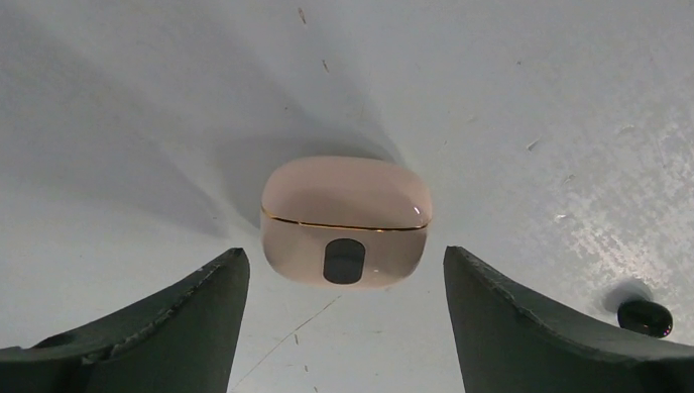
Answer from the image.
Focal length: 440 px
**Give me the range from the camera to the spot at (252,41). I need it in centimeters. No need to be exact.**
About 12 centimeters

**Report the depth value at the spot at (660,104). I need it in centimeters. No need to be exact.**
About 13 centimeters

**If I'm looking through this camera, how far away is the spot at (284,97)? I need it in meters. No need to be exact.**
About 0.13 meters

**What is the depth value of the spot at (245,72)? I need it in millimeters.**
About 128 millimeters

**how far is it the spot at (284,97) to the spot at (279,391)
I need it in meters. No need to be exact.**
About 0.14 meters

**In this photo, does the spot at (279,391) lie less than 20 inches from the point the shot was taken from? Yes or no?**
Yes

